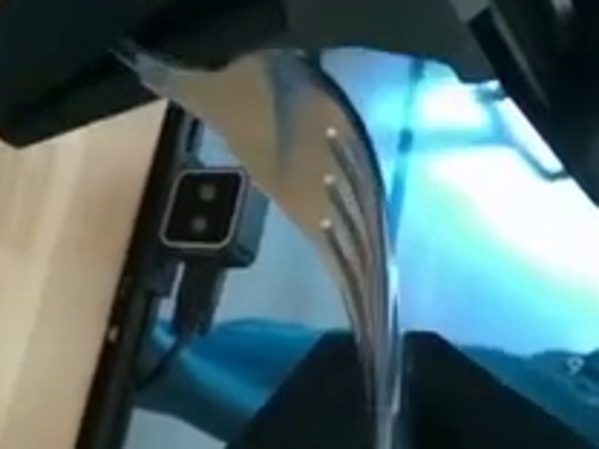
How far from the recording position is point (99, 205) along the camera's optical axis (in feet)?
1.52

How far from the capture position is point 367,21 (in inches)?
6.10

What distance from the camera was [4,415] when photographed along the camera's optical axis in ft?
1.34

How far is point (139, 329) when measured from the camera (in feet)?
1.55

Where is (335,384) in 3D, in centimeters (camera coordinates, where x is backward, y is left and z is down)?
(-8.9, -0.3, 1.5)

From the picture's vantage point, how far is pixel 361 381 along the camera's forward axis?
0.300 ft

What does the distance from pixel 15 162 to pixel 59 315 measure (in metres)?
0.07

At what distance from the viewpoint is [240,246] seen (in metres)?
0.47

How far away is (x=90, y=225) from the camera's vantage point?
457 millimetres

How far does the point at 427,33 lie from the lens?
15.6cm

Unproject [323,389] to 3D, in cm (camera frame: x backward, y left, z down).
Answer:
(-8.7, -0.2, 1.5)

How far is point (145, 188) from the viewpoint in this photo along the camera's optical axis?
1.611 feet

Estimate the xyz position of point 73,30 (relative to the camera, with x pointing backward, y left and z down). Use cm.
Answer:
(-14.7, 3.6, -3.1)
